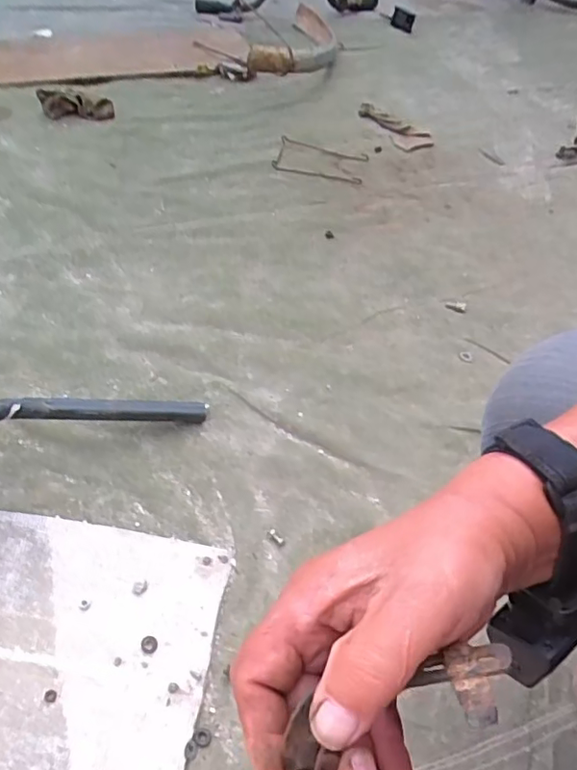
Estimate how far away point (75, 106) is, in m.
1.155
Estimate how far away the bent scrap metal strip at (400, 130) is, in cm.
125.9
